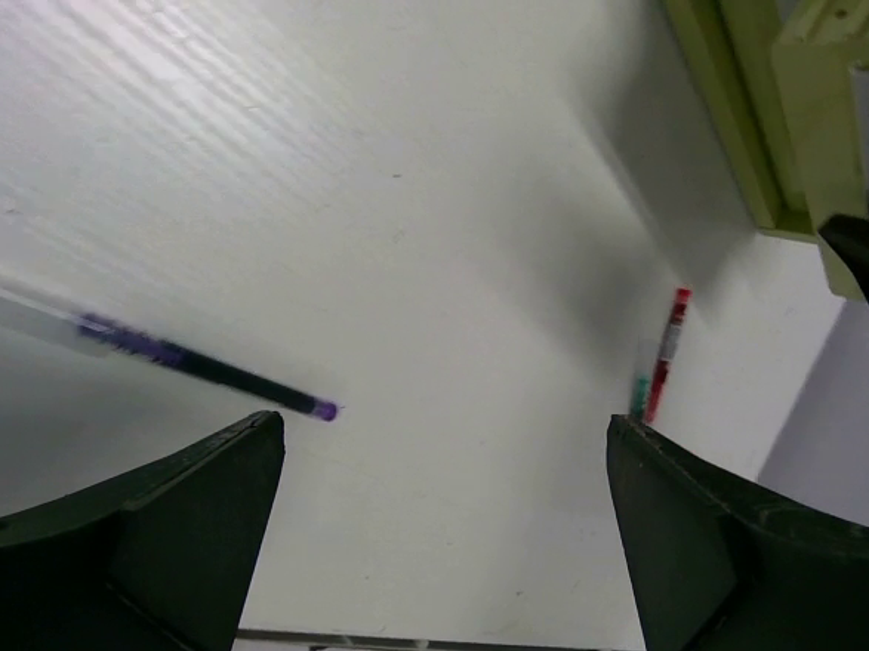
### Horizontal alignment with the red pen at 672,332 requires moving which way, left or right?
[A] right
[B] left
[A] right

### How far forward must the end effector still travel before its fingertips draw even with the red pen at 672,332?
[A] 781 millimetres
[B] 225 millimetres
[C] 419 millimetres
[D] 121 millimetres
[B] 225 millimetres

